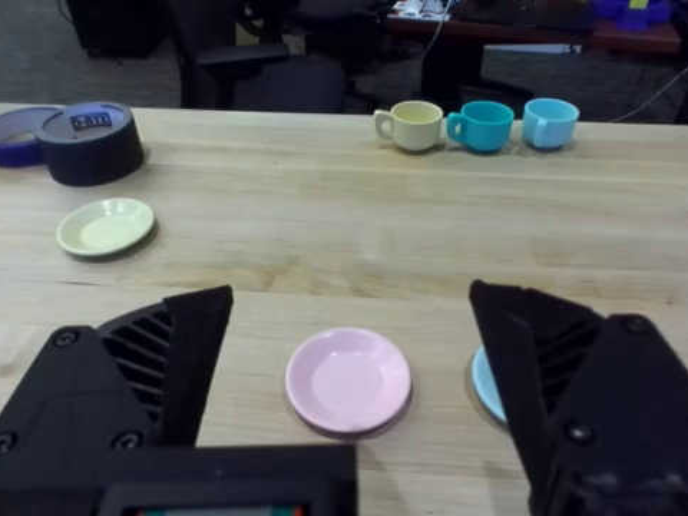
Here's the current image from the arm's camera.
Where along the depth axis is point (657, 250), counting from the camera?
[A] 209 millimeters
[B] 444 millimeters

[B] 444 millimeters

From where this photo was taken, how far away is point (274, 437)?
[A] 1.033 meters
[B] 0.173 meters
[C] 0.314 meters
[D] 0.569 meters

[C] 0.314 meters

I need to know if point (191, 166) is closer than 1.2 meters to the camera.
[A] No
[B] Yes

[B] Yes

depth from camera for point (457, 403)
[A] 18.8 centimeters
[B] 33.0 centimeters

[B] 33.0 centimeters

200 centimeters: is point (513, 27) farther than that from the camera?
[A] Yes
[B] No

[B] No

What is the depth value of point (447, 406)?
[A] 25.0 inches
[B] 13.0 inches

[B] 13.0 inches

